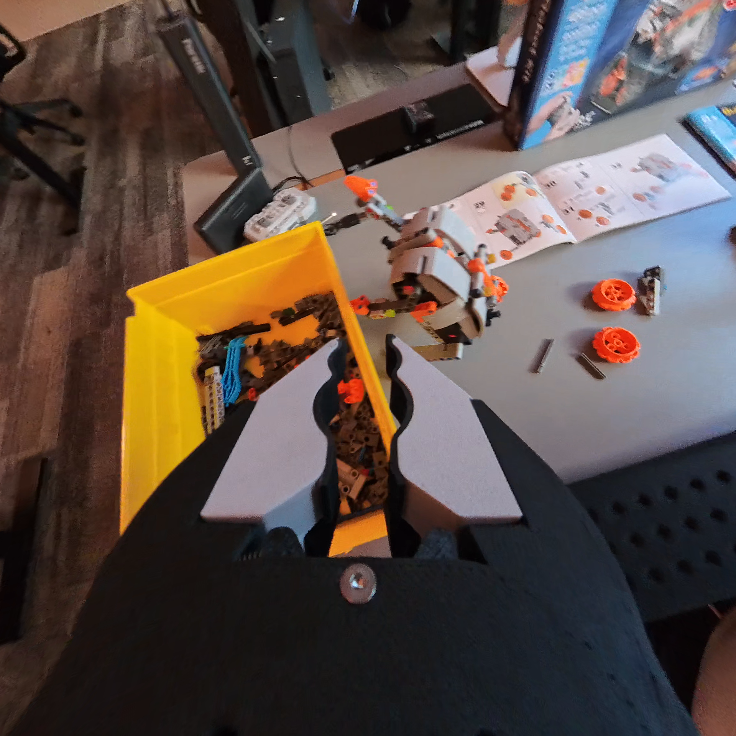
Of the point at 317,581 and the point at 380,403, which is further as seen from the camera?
the point at 380,403

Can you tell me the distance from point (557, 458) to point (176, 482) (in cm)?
32.0

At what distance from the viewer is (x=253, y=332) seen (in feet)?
1.279

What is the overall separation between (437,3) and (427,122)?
2.463 m

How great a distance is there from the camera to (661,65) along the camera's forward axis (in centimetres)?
39.0

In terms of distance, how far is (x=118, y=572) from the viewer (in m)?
0.056

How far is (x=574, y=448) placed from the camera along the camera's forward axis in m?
0.293

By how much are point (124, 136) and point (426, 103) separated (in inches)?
97.18

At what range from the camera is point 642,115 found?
0.435m

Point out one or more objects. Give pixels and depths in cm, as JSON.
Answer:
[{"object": "yellow bin", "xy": [223, 278], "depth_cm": 33.8}, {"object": "blue box", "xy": [597, 59], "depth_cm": 36.5}]

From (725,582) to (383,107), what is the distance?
2.371 ft

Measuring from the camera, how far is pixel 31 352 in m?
1.407

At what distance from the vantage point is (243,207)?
43.8 centimetres

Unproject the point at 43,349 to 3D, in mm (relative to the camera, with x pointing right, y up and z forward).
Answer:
(-1477, 86, 1405)

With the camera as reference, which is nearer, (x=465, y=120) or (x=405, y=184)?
(x=405, y=184)

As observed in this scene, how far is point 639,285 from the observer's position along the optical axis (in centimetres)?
34.3

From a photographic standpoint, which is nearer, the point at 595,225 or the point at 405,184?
the point at 595,225

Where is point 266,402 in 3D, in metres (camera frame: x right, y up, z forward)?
(-0.031, -0.011, 0.094)
